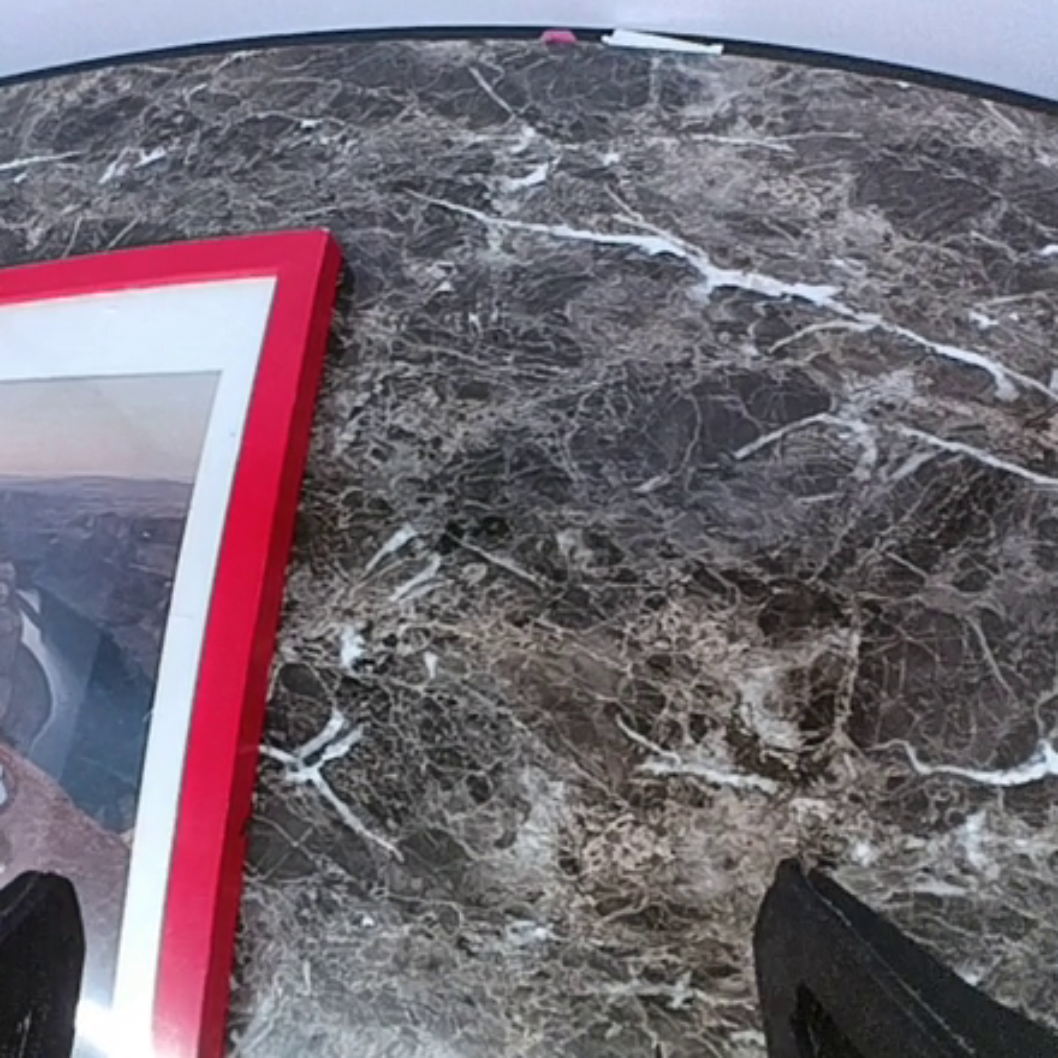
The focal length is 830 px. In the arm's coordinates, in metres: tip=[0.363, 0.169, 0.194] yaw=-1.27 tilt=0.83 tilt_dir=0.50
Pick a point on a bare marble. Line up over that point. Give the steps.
Bare marble: at (756, 510)
Spot straight below the gripper: (537, 853)
Offset right in the image ~ 0.085 m
Offset up in the image ~ 0.115 m
Image right, in the arm's axes = (cos(yaw), sin(yaw)) = (cos(-1.27), sin(-1.27)) = (0.296, -0.955)
Image up, in the arm's axes = (-sin(yaw), cos(yaw)) = (0.955, 0.296)
Move = offset right * image right + offset up * image up = 0.085 * (0.296, -0.955) + 0.115 * (0.955, 0.296) = (0.135, -0.047) m
Goal = tip + move = (0.363, 0.169) + (0.135, -0.047) = (0.498, 0.122) m
Distance to move = sqrt(0.135**2 + (-0.047)**2) = 0.143 m
Lined up before the move (within 0.02 m)? 0.143 >= 0.02, so no
